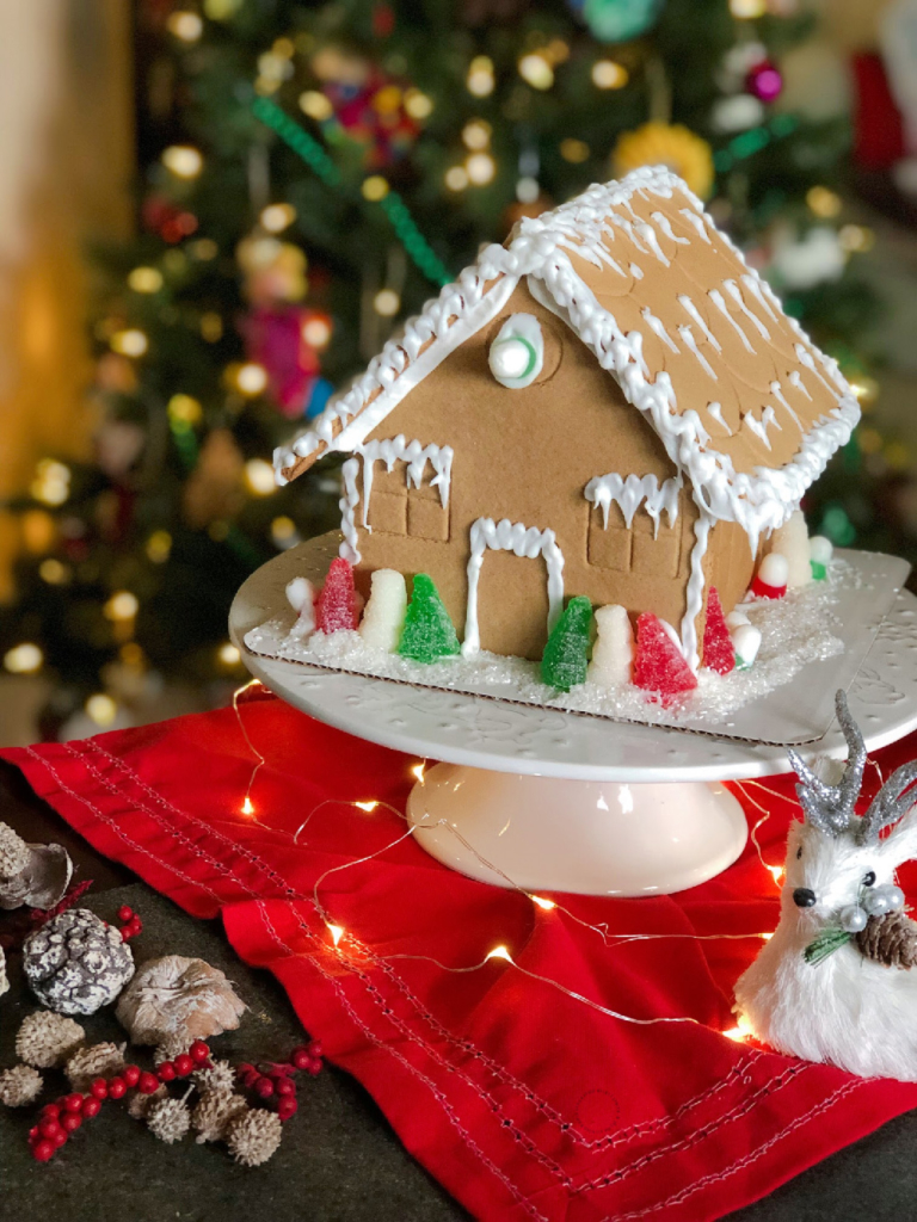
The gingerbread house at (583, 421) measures 173 mm across.
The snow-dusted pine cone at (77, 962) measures 37 mm across.
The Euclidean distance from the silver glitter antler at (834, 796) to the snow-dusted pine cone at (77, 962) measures 253 mm.
